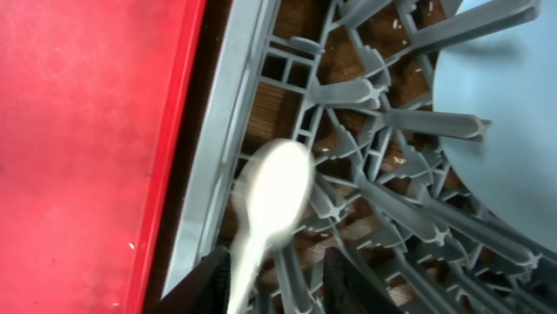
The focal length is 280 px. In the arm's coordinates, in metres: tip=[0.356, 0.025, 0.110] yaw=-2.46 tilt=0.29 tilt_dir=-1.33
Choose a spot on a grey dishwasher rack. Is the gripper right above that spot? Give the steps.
Grey dishwasher rack: pixel (218, 149)
Going straight down, the gripper lands at: (256, 177)
Gap right in the picture ≈ -0.020 m
Gap up in the picture ≈ 0.034 m
Picture right, in the arm's axes = (cos(yaw), sin(yaw)) = (cos(-2.46), sin(-2.46)) = (-0.777, -0.630)
Picture up, in the arm's axes = (-sin(yaw), cos(yaw)) = (0.630, -0.777)
Move = gap right · picture right + gap up · picture up = -0.020 · (-0.777, -0.630) + 0.034 · (0.630, -0.777) = (0.037, -0.014) m
New position = tip + move = (0.356, 0.025) + (0.037, -0.014) = (0.393, 0.011) m
Distance to move = √(0.037² + (-0.014)²) = 0.040 m
Lined up (within 0.02 m)? 0.040 ≥ 0.02, so no
